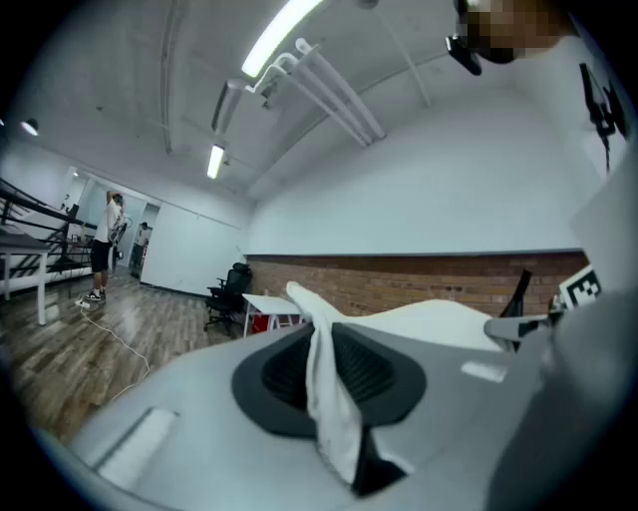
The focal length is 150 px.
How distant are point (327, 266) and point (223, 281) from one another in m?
3.007

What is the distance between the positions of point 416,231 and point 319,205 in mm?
1274

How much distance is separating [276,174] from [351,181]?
2.040 meters

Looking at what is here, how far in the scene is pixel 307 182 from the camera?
2.357 meters

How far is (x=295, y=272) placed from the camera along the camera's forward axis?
2.151 meters

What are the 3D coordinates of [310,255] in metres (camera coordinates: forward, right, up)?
(2.001, -0.131, -0.059)

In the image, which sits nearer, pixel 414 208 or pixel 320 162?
pixel 414 208

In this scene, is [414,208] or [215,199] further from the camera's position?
[215,199]

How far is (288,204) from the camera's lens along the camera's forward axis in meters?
2.628

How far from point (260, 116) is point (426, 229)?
2087mm

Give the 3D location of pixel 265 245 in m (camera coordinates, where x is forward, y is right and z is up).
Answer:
(2.895, -1.090, 0.131)

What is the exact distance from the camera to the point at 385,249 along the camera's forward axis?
3.732 ft

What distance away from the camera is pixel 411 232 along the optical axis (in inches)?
40.01

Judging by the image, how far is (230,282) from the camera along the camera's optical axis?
2524 mm

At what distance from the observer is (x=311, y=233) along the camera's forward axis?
1.893 m

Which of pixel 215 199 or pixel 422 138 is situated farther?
pixel 215 199

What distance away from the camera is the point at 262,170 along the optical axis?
298.8cm

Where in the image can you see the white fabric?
[328, 390]
